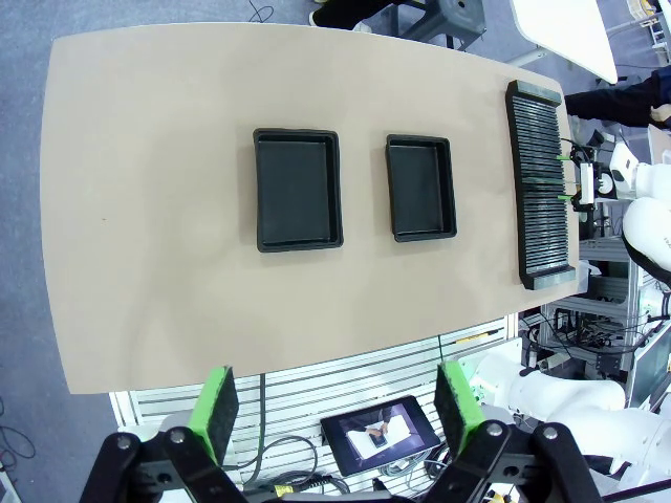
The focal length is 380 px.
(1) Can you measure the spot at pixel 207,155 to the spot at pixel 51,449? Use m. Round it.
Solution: It comes to 1.56 m.
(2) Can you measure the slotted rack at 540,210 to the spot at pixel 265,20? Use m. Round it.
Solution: It comes to 1.33 m.
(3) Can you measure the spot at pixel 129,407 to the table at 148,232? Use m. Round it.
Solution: It comes to 0.39 m.
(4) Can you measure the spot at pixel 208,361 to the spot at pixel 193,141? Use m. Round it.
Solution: It comes to 0.35 m.
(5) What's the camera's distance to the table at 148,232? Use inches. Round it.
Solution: That's 21 in.
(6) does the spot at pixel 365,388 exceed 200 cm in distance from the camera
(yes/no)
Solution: No
